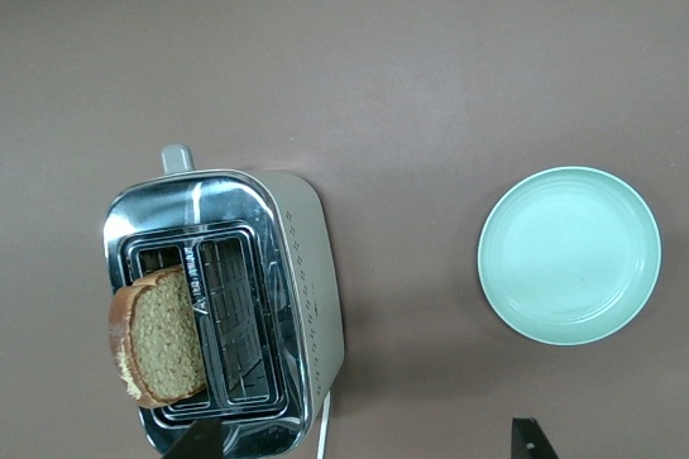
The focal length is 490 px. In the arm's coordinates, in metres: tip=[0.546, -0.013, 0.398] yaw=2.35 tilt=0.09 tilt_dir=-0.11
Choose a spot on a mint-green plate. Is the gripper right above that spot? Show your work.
Mint-green plate: pixel (568, 253)
Spot straight below the gripper: (417, 244)
Gap right in the image ≈ 0.171 m
Gap up in the image ≈ -0.012 m
Image right, in the arm's axes = (cos(yaw), sin(yaw)) = (cos(2.35), sin(2.35)) = (-0.703, 0.711)
Image up, in the arm's axes = (-sin(yaw), cos(yaw)) = (-0.711, -0.703)
Move = gap right * image right + gap up * image up = 0.171 * (-0.703, 0.711) + (-0.012) * (-0.711, -0.703) = (-0.112, 0.130) m
Goal = tip + move = (0.546, -0.013) + (-0.112, 0.130) = (0.434, 0.117) m
Length of the move = sqrt((-0.112)^2 + 0.130^2) = 0.172 m
Lined up (within 0.02 m)? 0.172 >= 0.02, so no
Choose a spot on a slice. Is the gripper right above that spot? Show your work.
Slice: pixel (152, 325)
Spot straight below the gripper: (417, 244)
Gap right in the image ≈ -0.198 m
Gap up in the image ≈ -0.030 m
Image right, in the arm's axes = (cos(yaw), sin(yaw)) = (cos(2.35), sin(2.35)) = (-0.703, 0.711)
Image up, in the arm's axes = (-sin(yaw), cos(yaw)) = (-0.711, -0.703)
Move = gap right * image right + gap up * image up = -0.198 * (-0.703, 0.711) + (-0.030) * (-0.711, -0.703) = (0.161, -0.120) m
Goal = tip + move = (0.546, -0.013) + (0.161, -0.120) = (0.707, -0.133) m
Length of the move = sqrt(0.161^2 + (-0.120)^2) = 0.201 m
Lined up (within 0.02 m)? 0.201 >= 0.02, so no
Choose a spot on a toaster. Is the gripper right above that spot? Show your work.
Toaster: pixel (245, 234)
Spot straight below the gripper: (417, 244)
Gap right in the image ≈ -0.128 m
Gap up in the image ≈ 0.038 m
Image right, in the arm's axes = (cos(yaw), sin(yaw)) = (cos(2.35), sin(2.35)) = (-0.703, 0.711)
Image up, in the arm's axes = (-sin(yaw), cos(yaw)) = (-0.711, -0.703)
Move = gap right * image right + gap up * image up = -0.128 * (-0.703, 0.711) + 0.038 * (-0.711, -0.703) = (0.063, -0.118) m
Goal = tip + move = (0.546, -0.013) + (0.063, -0.118) = (0.609, -0.131) m
Length of the move = sqrt(0.063^2 + (-0.118)^2) = 0.134 m
Lined up (within 0.02 m)? 0.134 >= 0.02, so no
